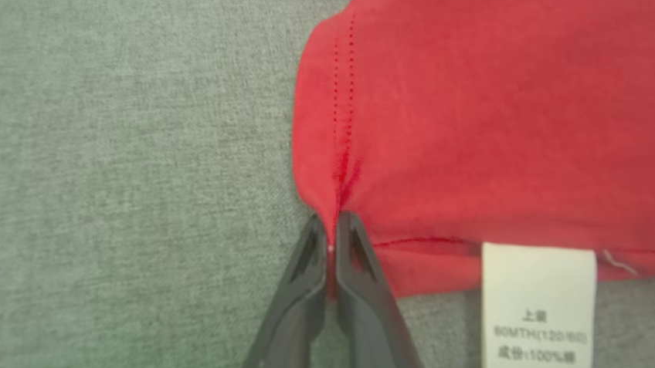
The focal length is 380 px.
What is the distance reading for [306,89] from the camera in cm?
12.0

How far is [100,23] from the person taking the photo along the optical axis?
12.9cm

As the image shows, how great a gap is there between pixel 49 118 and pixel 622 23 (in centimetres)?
17.3

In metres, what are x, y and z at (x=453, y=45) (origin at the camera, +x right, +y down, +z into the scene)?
(0.038, -0.042, 0.117)

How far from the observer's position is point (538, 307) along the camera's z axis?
0.282ft

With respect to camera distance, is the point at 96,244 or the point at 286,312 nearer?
the point at 286,312

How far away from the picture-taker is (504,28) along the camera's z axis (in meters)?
0.115

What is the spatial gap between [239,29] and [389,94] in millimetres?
59

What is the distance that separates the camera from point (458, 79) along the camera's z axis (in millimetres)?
114

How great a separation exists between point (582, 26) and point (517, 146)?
0.142ft

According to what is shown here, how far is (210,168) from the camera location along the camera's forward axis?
0.106 metres

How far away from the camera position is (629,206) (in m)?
0.099

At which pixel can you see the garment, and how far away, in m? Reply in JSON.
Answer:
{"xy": [527, 74], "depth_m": 0.111}

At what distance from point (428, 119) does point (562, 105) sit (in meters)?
0.038

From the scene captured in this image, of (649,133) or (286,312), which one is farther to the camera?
(649,133)

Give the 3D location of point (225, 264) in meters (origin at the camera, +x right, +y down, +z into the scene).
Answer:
(-0.026, 0.021, 0.094)

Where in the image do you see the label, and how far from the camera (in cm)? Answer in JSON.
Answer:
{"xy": [538, 314], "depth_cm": 8.6}

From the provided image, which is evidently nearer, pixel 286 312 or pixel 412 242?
pixel 286 312

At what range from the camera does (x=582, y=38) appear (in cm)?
11.1
